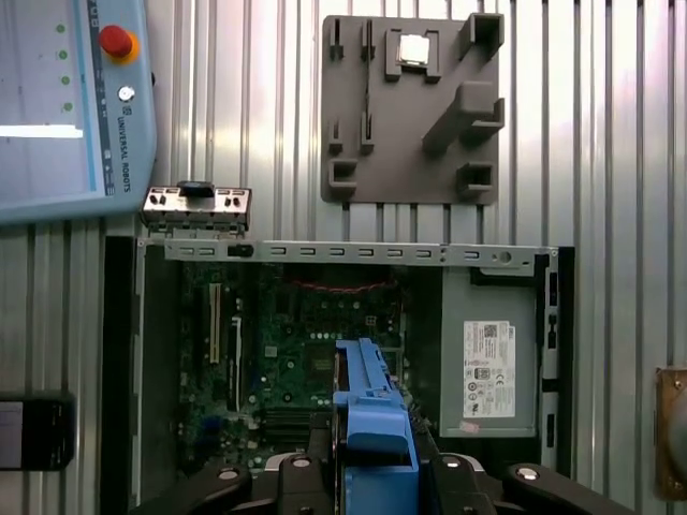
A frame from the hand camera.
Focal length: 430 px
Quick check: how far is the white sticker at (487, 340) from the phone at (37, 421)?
48.4 cm
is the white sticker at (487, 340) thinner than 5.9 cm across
yes
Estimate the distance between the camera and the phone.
46.3 cm
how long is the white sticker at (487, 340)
7.7 cm
